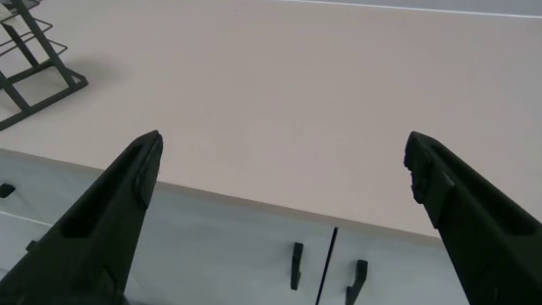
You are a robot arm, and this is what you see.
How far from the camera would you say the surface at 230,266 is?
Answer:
about 48.3 centimetres
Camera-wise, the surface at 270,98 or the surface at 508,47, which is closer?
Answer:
the surface at 270,98
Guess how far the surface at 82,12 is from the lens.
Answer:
about 61.1 centimetres
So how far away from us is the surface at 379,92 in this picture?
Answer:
about 42.9 centimetres
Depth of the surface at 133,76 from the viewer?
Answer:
about 45.9 centimetres
